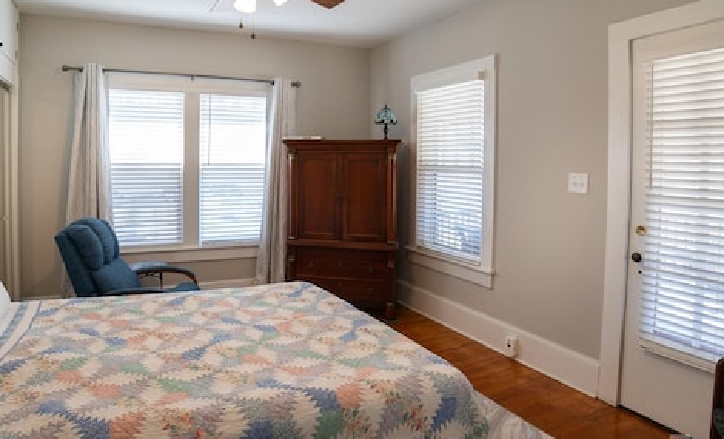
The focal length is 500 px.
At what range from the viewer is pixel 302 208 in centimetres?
455

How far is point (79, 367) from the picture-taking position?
5.84ft

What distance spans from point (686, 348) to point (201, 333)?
7.84 feet

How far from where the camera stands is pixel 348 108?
533 centimetres

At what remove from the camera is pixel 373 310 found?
4665 millimetres

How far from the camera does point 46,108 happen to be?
4074 millimetres

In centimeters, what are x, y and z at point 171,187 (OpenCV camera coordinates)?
(-180, -31, 459)

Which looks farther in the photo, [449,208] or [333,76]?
[333,76]

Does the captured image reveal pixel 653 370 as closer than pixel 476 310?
Yes

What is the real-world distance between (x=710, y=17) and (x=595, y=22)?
2.17ft

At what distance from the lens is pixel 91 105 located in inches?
162

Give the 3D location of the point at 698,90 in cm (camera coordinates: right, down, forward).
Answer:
(164, -63, 252)

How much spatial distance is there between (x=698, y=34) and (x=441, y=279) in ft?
8.38

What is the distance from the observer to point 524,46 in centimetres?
352

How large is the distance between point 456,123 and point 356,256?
4.71ft

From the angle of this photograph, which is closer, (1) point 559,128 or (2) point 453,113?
(1) point 559,128

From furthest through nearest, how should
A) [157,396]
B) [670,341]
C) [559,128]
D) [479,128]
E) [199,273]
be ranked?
[199,273] → [479,128] → [559,128] → [670,341] → [157,396]

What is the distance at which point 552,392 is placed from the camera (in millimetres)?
3128

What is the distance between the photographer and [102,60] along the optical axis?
13.9 ft

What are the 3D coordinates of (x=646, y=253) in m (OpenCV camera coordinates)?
(1.53, 0.18, 2.77)

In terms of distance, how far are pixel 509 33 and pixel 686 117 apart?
146 centimetres

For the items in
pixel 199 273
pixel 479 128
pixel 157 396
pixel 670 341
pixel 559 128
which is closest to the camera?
pixel 157 396

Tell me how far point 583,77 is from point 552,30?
434mm
